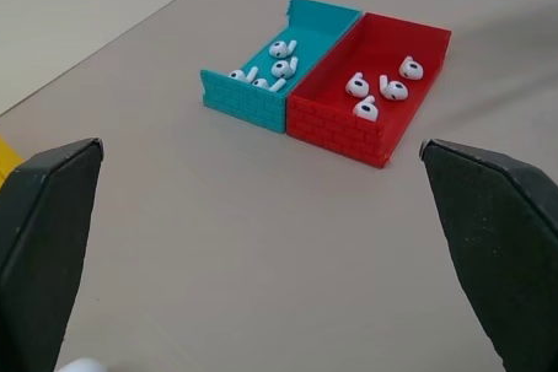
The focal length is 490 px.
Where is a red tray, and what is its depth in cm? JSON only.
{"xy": [320, 117], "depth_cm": 30.9}
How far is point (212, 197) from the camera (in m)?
0.293
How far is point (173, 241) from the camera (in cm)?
27.0
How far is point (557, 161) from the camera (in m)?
0.296
